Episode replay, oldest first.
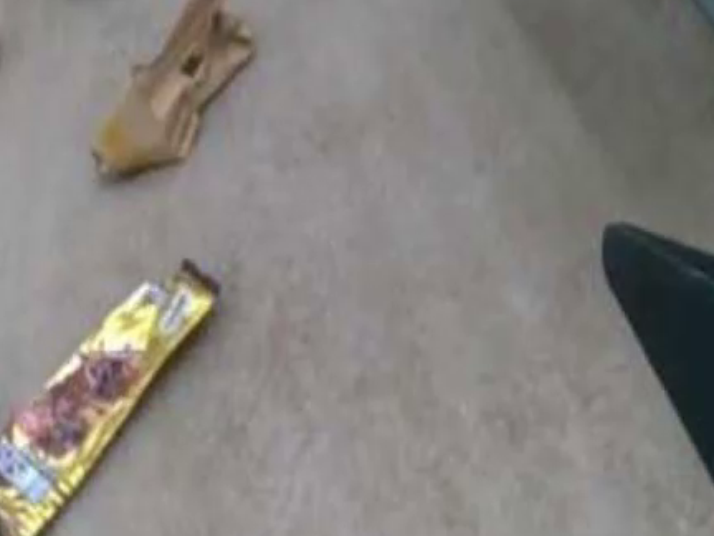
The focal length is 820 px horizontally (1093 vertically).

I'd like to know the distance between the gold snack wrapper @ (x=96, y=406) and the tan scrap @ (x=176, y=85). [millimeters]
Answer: roughly 240 mm
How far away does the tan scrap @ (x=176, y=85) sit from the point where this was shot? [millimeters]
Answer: roughly 705 mm
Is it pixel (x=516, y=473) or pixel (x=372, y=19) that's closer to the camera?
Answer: pixel (x=516, y=473)
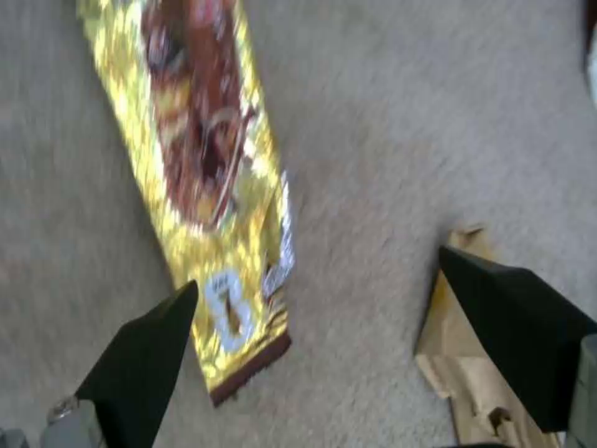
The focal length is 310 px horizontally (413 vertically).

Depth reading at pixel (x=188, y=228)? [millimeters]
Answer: roughly 143 mm
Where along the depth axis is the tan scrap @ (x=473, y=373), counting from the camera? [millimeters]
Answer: roughly 202 mm
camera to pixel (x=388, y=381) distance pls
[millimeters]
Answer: roughly 214 mm
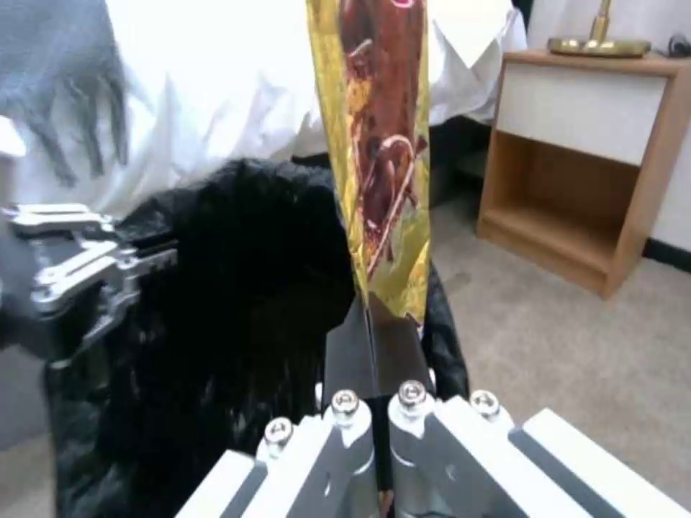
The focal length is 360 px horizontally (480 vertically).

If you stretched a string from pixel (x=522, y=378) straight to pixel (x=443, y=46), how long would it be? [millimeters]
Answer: roughly 594 mm
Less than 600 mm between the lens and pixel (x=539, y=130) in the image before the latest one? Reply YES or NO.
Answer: YES
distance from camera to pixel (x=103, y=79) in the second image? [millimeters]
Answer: roughly 132 mm
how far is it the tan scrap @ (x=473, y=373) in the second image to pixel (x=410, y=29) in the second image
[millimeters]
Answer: roughly 184 mm
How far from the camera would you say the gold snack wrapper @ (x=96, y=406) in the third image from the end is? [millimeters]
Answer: roughly 569 mm
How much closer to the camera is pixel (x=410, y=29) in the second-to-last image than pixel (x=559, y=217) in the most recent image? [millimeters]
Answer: 930 mm
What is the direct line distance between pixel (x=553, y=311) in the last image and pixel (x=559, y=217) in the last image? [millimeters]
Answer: roughly 346 mm
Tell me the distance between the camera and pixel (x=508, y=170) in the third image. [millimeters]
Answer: roughly 1179 mm
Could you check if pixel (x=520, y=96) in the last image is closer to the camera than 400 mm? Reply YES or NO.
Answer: NO
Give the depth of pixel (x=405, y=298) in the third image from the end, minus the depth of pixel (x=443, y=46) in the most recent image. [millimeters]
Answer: -264 mm
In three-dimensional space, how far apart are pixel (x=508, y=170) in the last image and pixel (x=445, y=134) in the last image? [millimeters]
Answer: roughly 281 mm
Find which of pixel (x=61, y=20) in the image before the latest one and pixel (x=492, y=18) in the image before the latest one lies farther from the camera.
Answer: pixel (x=492, y=18) in the image before the latest one
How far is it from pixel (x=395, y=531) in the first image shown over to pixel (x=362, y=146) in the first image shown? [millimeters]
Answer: roughly 254 mm
